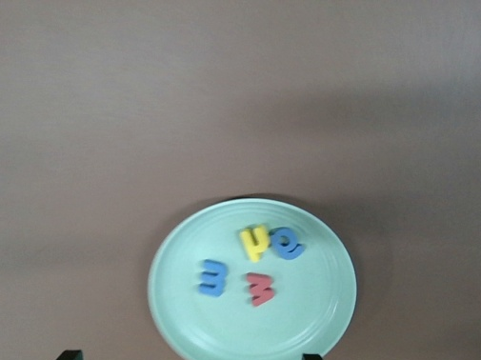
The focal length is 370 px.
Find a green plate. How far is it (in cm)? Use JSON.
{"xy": [233, 338], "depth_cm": 39.9}
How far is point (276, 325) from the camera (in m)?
0.389
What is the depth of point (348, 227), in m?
0.355
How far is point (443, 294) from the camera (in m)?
0.372
